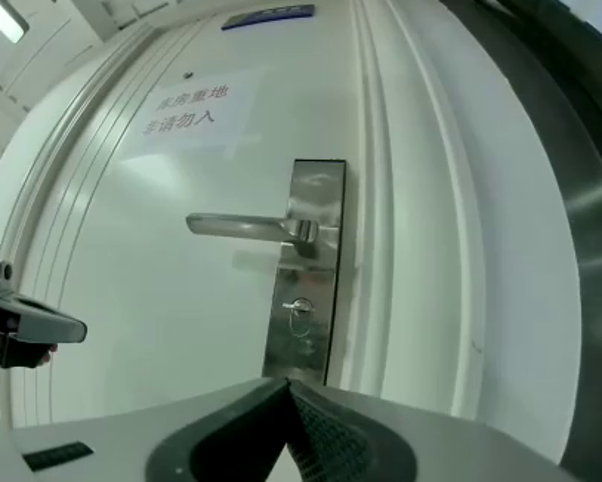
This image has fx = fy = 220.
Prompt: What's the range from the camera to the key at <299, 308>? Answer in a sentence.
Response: Along the camera's viewing axis, the key at <299, 308> is 23.3 centimetres out.

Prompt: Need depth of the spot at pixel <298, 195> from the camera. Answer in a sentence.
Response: The spot at pixel <298, 195> has a depth from the camera of 28.9 centimetres.

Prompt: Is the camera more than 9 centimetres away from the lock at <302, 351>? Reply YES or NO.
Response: YES

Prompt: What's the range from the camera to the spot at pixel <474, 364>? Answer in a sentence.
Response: The spot at pixel <474, 364> is at a depth of 14.5 centimetres.

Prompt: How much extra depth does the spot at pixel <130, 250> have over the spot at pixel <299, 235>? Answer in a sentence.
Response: The depth of the spot at pixel <130, 250> exceeds that of the spot at pixel <299, 235> by 10.0 centimetres.

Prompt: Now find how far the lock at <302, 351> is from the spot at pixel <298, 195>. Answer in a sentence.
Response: A straight line from the spot at pixel <298, 195> to the lock at <302, 351> would be 18.8 centimetres long.

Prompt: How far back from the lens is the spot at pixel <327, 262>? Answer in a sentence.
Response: Relative to the camera, the spot at pixel <327, 262> sits at a depth of 24.4 centimetres.

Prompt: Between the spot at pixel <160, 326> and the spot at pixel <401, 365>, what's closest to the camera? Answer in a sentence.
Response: Of the spot at pixel <160, 326> and the spot at pixel <401, 365>, the camera is closer to the spot at pixel <401, 365>.

